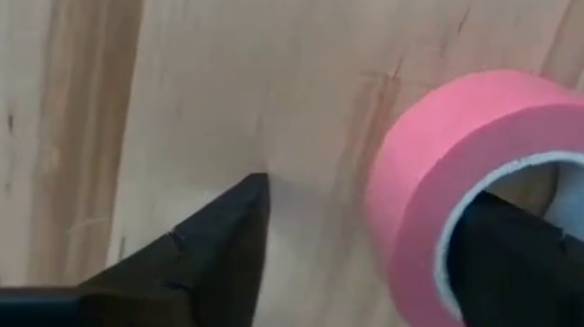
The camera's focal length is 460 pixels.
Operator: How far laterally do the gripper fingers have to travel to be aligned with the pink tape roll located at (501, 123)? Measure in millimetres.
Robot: 23 to the right
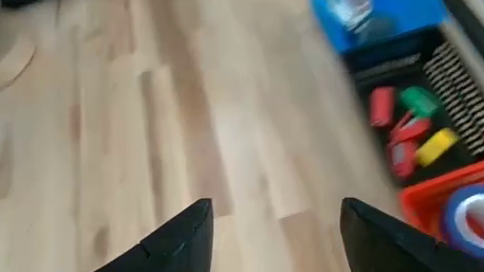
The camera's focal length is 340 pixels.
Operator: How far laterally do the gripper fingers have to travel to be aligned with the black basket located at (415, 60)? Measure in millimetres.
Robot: 183 to the right
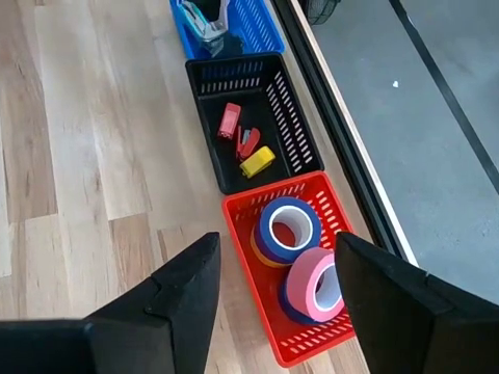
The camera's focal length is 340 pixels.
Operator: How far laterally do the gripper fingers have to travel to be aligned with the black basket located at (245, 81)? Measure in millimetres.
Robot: 15 to the left
